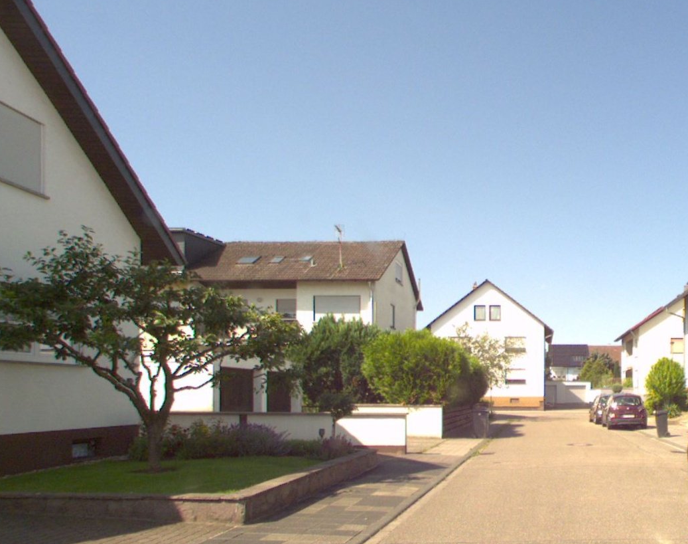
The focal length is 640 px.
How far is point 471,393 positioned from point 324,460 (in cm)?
1700

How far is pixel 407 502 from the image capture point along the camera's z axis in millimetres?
9017

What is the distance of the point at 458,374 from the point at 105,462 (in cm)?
1196

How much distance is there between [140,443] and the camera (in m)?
13.1

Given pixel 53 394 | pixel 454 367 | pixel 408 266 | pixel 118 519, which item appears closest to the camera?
pixel 118 519

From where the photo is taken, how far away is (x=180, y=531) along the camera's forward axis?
291 inches

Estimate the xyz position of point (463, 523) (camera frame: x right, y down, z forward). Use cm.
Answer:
(137, 288, 720)

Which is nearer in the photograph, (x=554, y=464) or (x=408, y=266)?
(x=554, y=464)

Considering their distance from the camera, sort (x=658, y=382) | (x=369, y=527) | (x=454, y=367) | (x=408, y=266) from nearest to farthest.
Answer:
(x=369, y=527) → (x=454, y=367) → (x=658, y=382) → (x=408, y=266)

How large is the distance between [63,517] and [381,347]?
603 inches

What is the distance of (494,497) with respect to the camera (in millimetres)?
9057

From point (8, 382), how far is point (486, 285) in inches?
1888

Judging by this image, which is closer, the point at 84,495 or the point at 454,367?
the point at 84,495

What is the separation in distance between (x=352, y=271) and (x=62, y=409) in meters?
23.4

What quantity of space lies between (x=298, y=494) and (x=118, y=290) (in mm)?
4546

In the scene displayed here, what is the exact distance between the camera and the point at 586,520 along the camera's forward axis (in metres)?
6.88

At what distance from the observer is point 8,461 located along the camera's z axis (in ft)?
38.7

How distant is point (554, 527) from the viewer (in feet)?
21.5

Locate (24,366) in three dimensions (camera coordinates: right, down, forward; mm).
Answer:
(-4926, 1643, 12368)

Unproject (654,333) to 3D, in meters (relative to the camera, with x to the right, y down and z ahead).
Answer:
(26.73, 4.68, 51.45)

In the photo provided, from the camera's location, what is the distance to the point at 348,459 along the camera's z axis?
11399 millimetres

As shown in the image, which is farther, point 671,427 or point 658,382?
point 658,382

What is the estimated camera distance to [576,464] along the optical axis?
12502 mm
